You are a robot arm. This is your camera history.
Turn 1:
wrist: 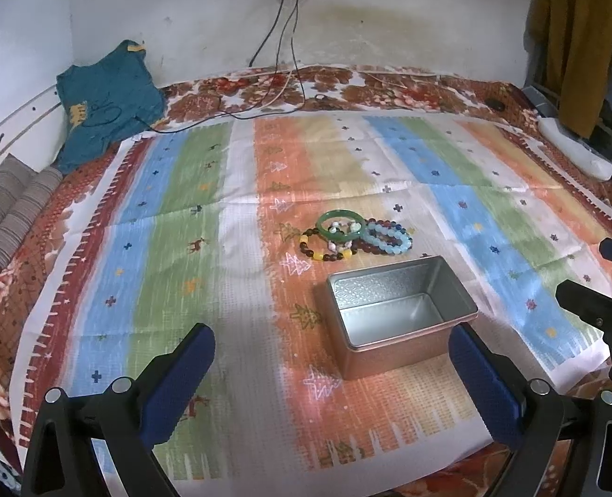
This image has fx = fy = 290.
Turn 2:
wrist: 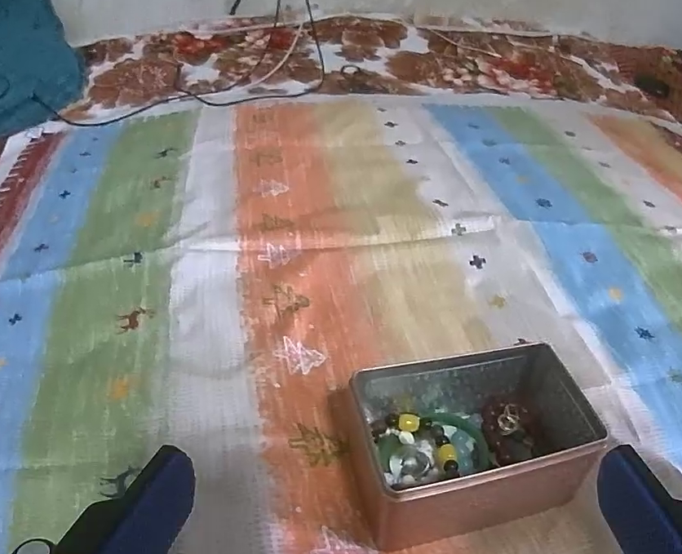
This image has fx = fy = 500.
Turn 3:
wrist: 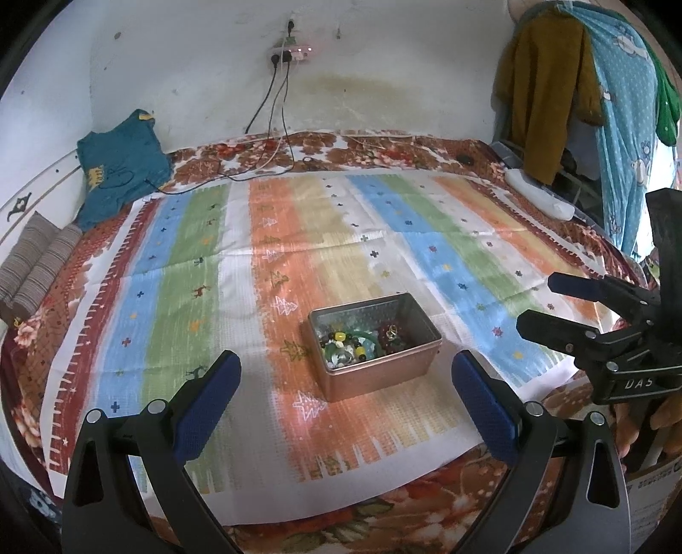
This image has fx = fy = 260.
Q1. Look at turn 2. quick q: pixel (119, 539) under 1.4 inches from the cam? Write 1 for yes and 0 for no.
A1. 0

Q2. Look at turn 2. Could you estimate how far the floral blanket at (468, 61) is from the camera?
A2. 38.7 inches

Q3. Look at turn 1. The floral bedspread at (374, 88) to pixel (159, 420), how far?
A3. 43.0 inches

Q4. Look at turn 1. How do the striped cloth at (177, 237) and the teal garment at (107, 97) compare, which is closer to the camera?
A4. the striped cloth

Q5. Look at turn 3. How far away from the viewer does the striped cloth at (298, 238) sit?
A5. 21.0 inches

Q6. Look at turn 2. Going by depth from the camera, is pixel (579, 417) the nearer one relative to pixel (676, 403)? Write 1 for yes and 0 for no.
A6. 1

